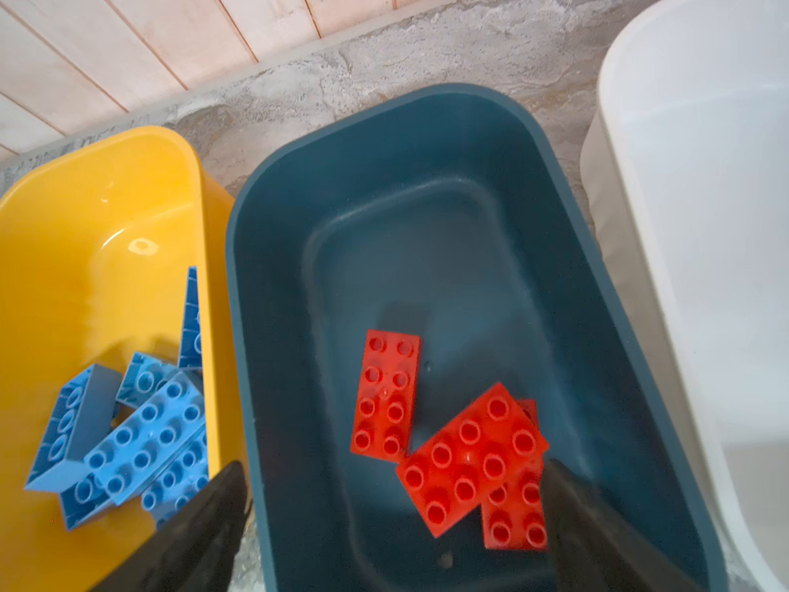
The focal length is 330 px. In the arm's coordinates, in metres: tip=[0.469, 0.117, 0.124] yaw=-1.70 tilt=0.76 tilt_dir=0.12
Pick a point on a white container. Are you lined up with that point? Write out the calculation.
White container: pixel (735, 151)
Where the gripper would land if lowered vertically: (429, 430)
Offset right in the image ~ 0.181 m
Offset up in the image ~ 0.145 m
Image right, in the arm's axes = (cos(yaw), sin(yaw)) = (cos(-1.70), sin(-1.70)) = (-0.129, -0.992)
Image up, in the arm's axes = (-sin(yaw), cos(yaw)) = (0.992, -0.129)
Move = offset right * image right + offset up * image up = 0.181 * (-0.129, -0.992) + 0.145 * (0.992, -0.129) = (0.120, -0.198) m
Goal = tip + move = (0.469, 0.117) + (0.120, -0.198) = (0.589, -0.081) m
Length of the move = sqrt(0.120**2 + (-0.198)**2) = 0.232 m
Lined up (within 0.02 m)? 0.232 >= 0.02, so no
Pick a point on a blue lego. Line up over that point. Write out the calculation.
Blue lego: pixel (84, 410)
Where the gripper would land if lowered vertically: (429, 430)
Offset right in the image ~ -0.209 m
Offset up in the image ~ 0.010 m
Image right, in the arm's axes = (cos(yaw), sin(yaw)) = (cos(-1.70), sin(-1.70)) = (-0.129, -0.992)
Image up, in the arm's axes = (-sin(yaw), cos(yaw)) = (0.992, -0.129)
Move = offset right * image right + offset up * image up = -0.209 * (-0.129, -0.992) + 0.010 * (0.992, -0.129) = (0.037, 0.206) m
Goal = tip + move = (0.469, 0.117) + (0.037, 0.206) = (0.506, 0.323) m
Length of the move = sqrt(0.037**2 + 0.206**2) = 0.209 m
Lined up before the move (within 0.02 m)? 0.209 >= 0.02, so no
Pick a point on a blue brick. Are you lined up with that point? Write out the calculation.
Blue brick: pixel (150, 373)
Where the gripper would land if lowered vertically: (429, 430)
Offset right in the image ~ -0.183 m
Offset up in the image ~ 0.032 m
Image right, in the arm's axes = (cos(yaw), sin(yaw)) = (cos(-1.70), sin(-1.70)) = (-0.129, -0.992)
Image up, in the arm's axes = (-sin(yaw), cos(yaw)) = (0.992, -0.129)
Move = offset right * image right + offset up * image up = -0.183 * (-0.129, -0.992) + 0.032 * (0.992, -0.129) = (0.055, 0.177) m
Goal = tip + move = (0.469, 0.117) + (0.055, 0.177) = (0.524, 0.294) m
Length of the move = sqrt(0.055**2 + 0.177**2) = 0.185 m
Lined up (within 0.02 m)? 0.185 >= 0.02, so no
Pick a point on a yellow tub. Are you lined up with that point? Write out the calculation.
Yellow tub: pixel (97, 233)
Where the gripper would land if lowered vertically: (429, 430)
Offset right in the image ~ -0.252 m
Offset up in the image ~ 0.132 m
Image right, in the arm's axes = (cos(yaw), sin(yaw)) = (cos(-1.70), sin(-1.70)) = (-0.129, -0.992)
Image up, in the arm's axes = (-sin(yaw), cos(yaw)) = (0.992, -0.129)
Move = offset right * image right + offset up * image up = -0.252 * (-0.129, -0.992) + 0.132 * (0.992, -0.129) = (0.163, 0.233) m
Goal = tip + move = (0.469, 0.117) + (0.163, 0.233) = (0.632, 0.350) m
Length of the move = sqrt(0.163**2 + 0.233**2) = 0.284 m
Lined up (within 0.02 m)? 0.284 >= 0.02, so no
